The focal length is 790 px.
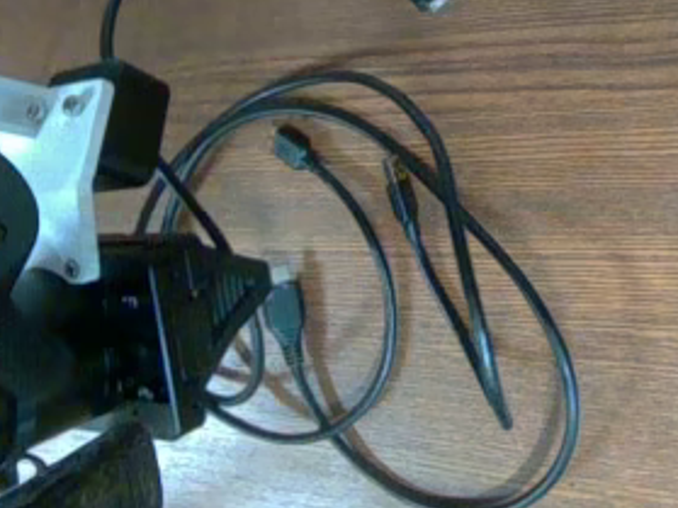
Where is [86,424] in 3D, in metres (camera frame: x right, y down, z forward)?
(-0.086, 0.059, 0.299)

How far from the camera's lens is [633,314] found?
326mm

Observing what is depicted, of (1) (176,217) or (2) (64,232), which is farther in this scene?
(1) (176,217)

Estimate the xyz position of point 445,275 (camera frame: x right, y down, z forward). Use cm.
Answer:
(5.2, 1.0, 37.4)

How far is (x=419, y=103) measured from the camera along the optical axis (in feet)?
1.218

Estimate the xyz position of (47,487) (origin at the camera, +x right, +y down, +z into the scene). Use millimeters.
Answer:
(-27, 22, 81)

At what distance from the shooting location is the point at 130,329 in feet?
0.924

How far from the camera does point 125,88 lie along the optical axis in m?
0.287

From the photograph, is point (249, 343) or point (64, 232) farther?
point (249, 343)

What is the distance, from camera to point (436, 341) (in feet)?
1.251

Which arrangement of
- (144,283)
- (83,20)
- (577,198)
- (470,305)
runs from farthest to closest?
1. (83,20)
2. (470,305)
3. (577,198)
4. (144,283)

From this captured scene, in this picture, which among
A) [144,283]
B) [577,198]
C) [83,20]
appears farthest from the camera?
[83,20]

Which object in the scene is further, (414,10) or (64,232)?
(414,10)

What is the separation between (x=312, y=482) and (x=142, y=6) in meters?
0.281

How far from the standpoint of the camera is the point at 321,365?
0.420 m

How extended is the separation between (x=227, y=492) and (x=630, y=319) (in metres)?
0.252

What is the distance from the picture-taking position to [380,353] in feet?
1.309

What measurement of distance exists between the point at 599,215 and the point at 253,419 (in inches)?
8.77

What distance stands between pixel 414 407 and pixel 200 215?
143 mm

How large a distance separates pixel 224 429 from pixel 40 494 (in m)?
0.391

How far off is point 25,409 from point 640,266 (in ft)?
0.761

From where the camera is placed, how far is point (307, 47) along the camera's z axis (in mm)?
403

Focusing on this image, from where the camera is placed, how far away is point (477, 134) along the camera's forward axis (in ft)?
1.169
